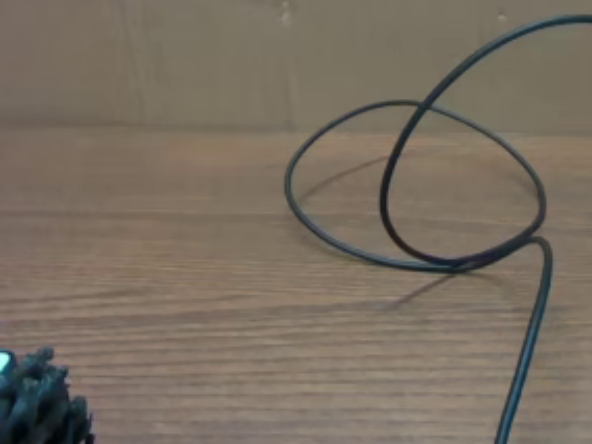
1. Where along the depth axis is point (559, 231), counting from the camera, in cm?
45.5
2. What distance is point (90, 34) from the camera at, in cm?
66.2
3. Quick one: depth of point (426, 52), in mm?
586
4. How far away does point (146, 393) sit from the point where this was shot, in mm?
374
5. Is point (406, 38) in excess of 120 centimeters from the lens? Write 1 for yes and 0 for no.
0
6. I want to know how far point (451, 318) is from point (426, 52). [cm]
28.7
